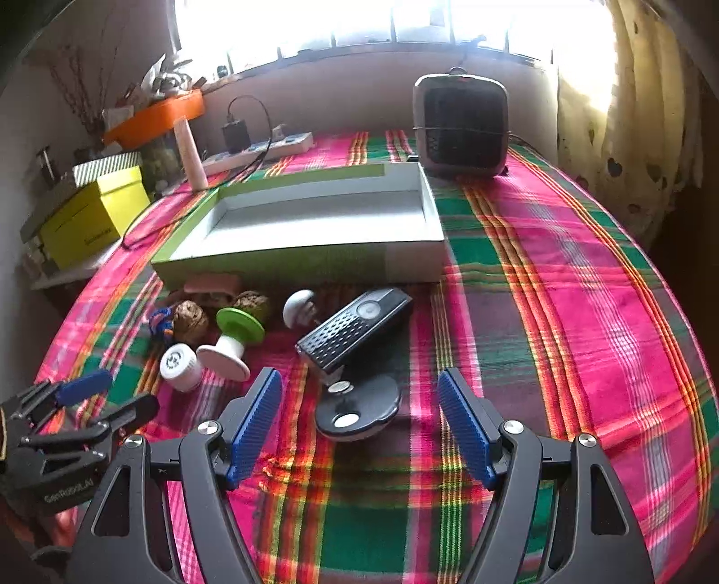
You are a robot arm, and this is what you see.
Input: Now determine: point [408, 142] or the round black fob @ [357, 416], which is farther from the camera? Answer in a sentence.
Output: Of point [408, 142] and the round black fob @ [357, 416], the one with the larger depth is point [408, 142].
Input: nearer the camera? point [168, 222] or point [299, 514]
Answer in a sentence.
Output: Of point [299, 514] and point [168, 222], the one nearer the lens is point [299, 514].
Input: I want the one farther from the camera, point [293, 255] or point [362, 436]. Answer in a sentence.
Output: From the camera's viewpoint, the farther of point [293, 255] and point [362, 436] is point [293, 255].
Input: What depth does the camera see point [501, 321] at, in inches? Answer in a sentence.
Output: From the viewpoint of this photo, point [501, 321] is 6.2 inches away.
